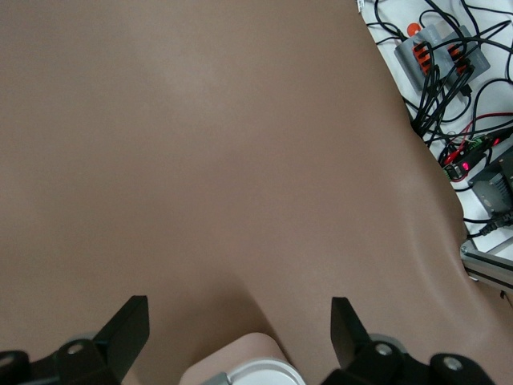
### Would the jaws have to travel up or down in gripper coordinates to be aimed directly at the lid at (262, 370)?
Down.

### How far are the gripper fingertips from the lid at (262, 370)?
Roughly 12.3 in.

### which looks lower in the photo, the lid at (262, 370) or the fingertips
The lid at (262, 370).

